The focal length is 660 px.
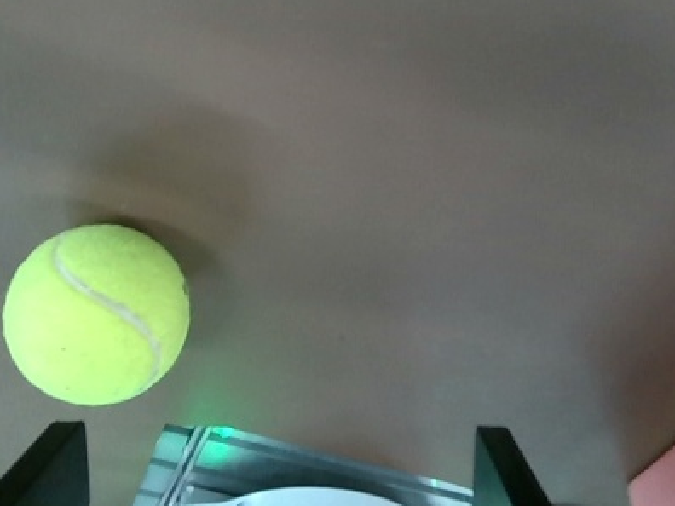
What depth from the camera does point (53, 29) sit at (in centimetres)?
20.4

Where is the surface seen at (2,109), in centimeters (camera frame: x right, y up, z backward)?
(-11.7, 5.0, -22.4)

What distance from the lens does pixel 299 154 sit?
23.4 centimetres

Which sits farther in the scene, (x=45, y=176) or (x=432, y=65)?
(x=45, y=176)

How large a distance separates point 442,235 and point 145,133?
0.386ft

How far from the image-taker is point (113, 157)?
0.777ft

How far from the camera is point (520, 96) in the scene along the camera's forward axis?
8.53 inches

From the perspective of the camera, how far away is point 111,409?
344 mm

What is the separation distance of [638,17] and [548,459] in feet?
0.808

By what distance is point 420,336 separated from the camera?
29.8 centimetres

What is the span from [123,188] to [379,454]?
205mm

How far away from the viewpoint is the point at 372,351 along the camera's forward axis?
307 millimetres

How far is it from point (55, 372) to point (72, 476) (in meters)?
0.093

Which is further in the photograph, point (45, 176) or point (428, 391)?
point (428, 391)

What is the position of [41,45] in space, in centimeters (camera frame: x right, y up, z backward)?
(-9.6, 6.7, -20.7)

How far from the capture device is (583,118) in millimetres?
222

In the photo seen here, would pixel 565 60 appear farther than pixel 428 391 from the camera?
No
